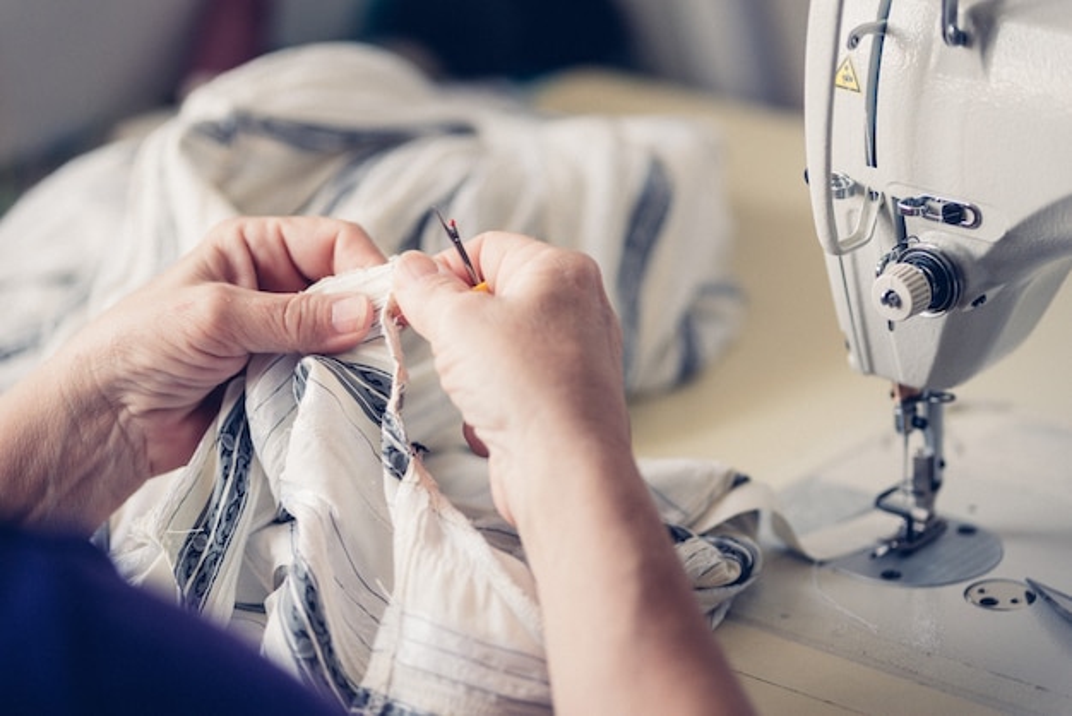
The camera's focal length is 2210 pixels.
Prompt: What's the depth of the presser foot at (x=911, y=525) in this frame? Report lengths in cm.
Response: 91.4 centimeters

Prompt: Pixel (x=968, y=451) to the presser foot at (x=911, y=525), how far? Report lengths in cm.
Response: 9.3 centimeters

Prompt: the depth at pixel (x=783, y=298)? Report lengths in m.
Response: 1.241 meters

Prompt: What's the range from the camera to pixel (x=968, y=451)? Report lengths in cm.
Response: 99.5 centimeters

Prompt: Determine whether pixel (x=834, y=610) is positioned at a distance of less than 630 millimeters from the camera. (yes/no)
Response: No

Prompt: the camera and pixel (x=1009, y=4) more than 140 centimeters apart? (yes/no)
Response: No

